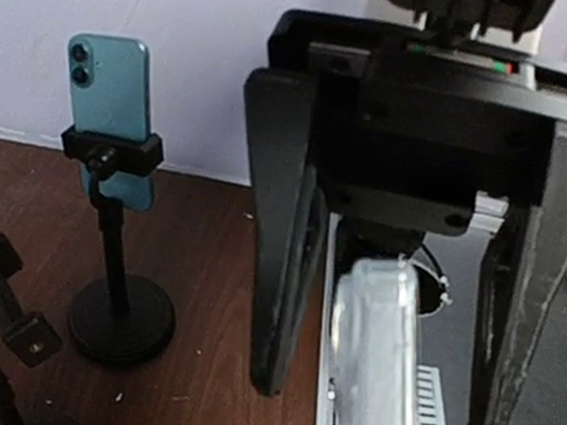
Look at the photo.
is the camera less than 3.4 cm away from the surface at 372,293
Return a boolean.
False
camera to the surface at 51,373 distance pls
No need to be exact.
Around 45 cm.
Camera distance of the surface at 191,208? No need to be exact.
It's about 68 cm away.
